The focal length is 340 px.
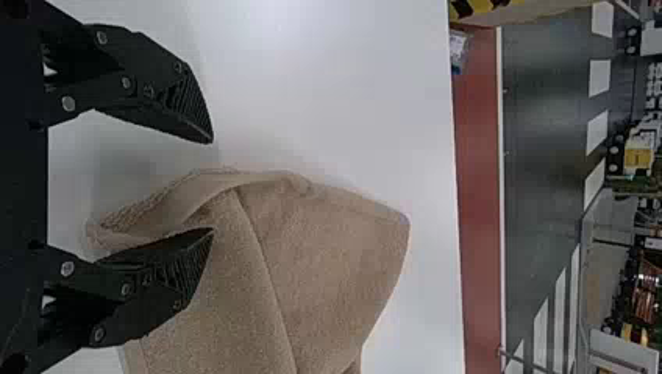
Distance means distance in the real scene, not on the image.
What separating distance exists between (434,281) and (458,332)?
132 millimetres

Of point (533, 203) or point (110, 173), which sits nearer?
point (110, 173)

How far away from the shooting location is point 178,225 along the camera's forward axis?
18.8 centimetres

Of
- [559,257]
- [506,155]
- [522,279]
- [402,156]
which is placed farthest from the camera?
[559,257]

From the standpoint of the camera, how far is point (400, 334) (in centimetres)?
41.1

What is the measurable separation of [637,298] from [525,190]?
7637 millimetres

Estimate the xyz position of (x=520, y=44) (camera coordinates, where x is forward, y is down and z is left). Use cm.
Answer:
(296.5, -125.3, -167.6)

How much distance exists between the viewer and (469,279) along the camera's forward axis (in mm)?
2518

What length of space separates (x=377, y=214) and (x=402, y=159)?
3.02 inches

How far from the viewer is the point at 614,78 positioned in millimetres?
6880

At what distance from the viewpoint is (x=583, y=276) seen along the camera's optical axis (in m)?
5.657

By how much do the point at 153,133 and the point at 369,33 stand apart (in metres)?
0.227

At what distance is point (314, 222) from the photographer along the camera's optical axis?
295 millimetres

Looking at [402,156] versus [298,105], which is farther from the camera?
[402,156]

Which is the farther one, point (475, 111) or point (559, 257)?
point (559, 257)

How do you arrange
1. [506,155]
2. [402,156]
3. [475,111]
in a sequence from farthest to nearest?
1. [506,155]
2. [475,111]
3. [402,156]

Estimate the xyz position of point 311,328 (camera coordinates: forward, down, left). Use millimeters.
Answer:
(283, 120, 17)

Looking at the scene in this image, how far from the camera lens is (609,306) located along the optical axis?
774.8 centimetres

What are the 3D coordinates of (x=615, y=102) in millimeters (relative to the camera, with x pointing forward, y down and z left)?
(7213, -1806, -6137)

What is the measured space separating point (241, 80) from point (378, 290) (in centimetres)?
23.1

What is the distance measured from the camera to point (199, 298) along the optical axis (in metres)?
0.222

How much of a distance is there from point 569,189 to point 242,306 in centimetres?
561.8

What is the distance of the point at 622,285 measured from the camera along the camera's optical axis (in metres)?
8.550
